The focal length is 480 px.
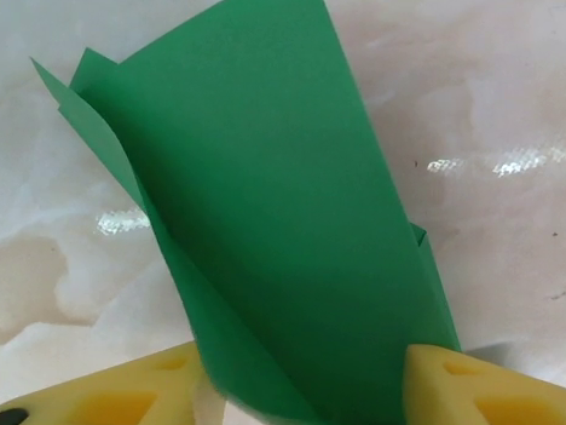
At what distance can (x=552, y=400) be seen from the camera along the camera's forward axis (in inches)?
2.64

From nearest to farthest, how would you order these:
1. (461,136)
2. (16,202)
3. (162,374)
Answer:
(162,374) → (461,136) → (16,202)

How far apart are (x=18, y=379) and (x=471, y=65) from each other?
0.139 metres

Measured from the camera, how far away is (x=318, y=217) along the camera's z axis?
0.092 m

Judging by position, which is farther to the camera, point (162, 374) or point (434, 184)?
point (434, 184)

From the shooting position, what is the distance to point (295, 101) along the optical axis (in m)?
0.091

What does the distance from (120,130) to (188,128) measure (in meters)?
0.015

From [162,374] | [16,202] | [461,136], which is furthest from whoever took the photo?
[16,202]

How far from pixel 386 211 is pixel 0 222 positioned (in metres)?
0.099

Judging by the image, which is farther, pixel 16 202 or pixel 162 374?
pixel 16 202

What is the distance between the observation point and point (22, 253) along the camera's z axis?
0.126 metres

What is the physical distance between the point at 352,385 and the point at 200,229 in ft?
0.142

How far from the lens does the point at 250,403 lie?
0.293 feet

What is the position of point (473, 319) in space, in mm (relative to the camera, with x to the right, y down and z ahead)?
(45, 25, 109)

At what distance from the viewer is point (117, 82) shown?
9.8cm

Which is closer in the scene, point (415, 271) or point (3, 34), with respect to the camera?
point (415, 271)

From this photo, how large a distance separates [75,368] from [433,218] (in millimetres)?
99

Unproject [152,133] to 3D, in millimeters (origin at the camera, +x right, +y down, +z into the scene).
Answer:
(-26, -16, 96)

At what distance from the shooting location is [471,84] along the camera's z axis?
10.2 cm

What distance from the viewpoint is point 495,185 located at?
4.11 inches

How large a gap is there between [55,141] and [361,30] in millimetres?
79

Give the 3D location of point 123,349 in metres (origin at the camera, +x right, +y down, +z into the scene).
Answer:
(-0.040, 0.035, 0.126)

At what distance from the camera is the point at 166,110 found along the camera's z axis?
95 millimetres
